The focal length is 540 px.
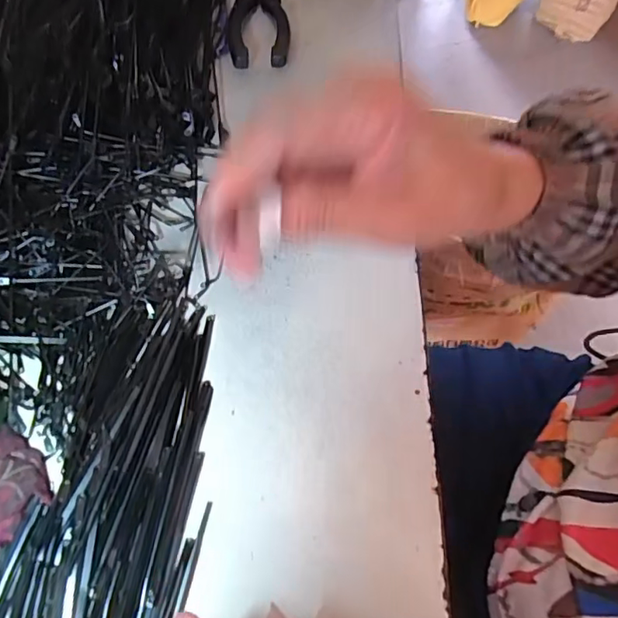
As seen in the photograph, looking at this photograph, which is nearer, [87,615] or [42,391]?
[87,615]

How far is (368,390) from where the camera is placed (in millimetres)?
292

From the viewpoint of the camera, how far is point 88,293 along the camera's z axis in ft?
0.980

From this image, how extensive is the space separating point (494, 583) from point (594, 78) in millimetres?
1885

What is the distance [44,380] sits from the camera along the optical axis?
0.283 meters

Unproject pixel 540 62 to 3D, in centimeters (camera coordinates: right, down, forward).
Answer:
(75.0, -80.2, 169.8)

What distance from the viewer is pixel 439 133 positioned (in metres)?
0.193

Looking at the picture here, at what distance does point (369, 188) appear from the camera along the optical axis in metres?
0.194

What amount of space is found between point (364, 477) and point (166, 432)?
0.100m

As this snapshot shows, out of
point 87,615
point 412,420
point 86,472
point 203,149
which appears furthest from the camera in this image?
point 203,149

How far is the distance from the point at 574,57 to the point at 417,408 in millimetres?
1901

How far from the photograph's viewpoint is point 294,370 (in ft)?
0.972

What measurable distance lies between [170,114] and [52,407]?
0.659 feet

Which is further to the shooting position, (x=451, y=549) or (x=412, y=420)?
(x=451, y=549)

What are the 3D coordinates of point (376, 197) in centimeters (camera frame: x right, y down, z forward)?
(2.5, -4.2, 19.6)

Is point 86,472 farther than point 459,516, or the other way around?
point 459,516

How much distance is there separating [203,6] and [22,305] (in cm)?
30.5

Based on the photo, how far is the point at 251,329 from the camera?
1.006 feet

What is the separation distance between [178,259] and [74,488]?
138 mm

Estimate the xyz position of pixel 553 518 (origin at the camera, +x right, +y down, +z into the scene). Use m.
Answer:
(0.139, 0.118, 0.321)

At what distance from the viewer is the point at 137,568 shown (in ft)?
0.787

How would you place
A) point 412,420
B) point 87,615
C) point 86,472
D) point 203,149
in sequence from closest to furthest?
point 87,615 < point 86,472 < point 412,420 < point 203,149

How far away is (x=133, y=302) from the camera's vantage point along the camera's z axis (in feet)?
0.982
